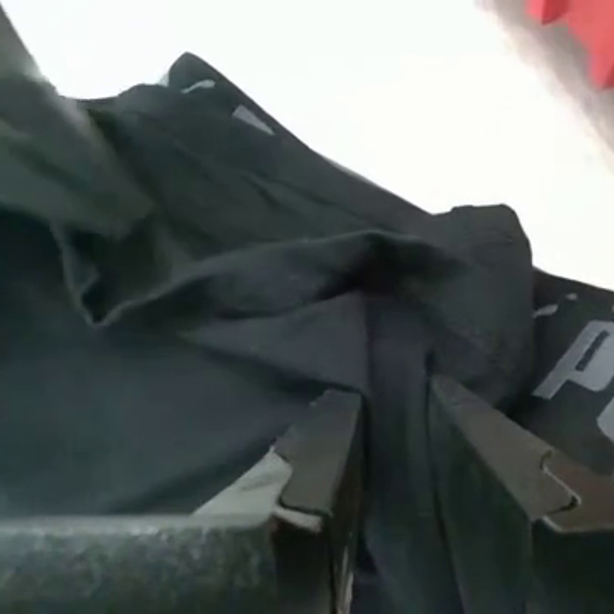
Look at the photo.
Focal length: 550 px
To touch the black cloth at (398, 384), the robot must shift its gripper 2 mm to the right, 0 mm up and 7 mm forward.
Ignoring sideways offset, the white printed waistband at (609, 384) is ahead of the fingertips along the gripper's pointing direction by 7 mm.
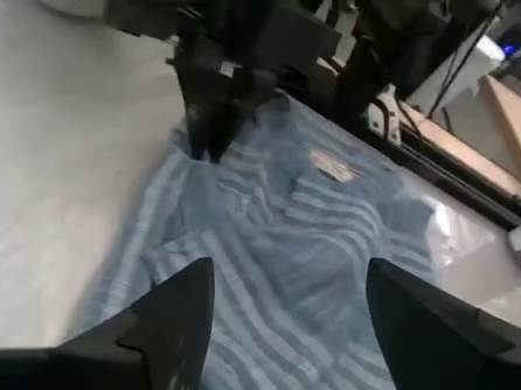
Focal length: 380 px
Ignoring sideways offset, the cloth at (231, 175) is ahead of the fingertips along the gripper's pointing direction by 200 mm.
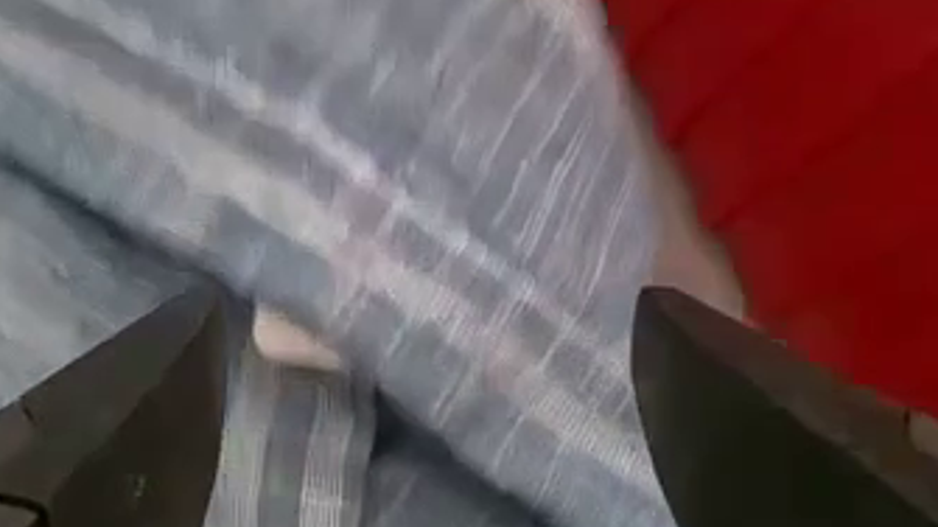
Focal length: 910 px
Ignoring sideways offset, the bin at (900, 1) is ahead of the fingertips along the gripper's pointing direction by 109 mm.
